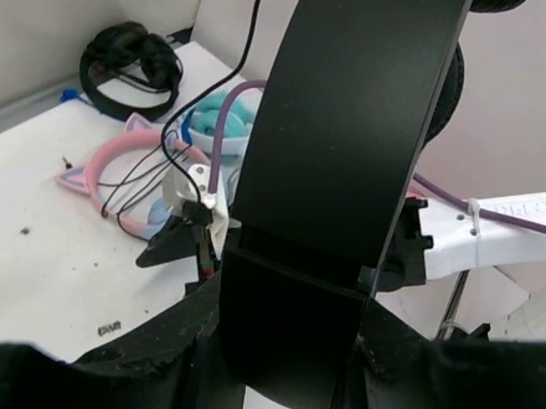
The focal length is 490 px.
**Question:** Ignore everything else; how wide is the headphones located at (124,43)?
**Answer:** 16.5cm

**Question:** Distance of the headphones located at (124,43) from the lens?
**Answer:** 80.2cm

**Question:** Between the headphones located at (124,43) and the pink cat-ear headband located at (140,134), what's the distance?
**Answer:** 17.8cm

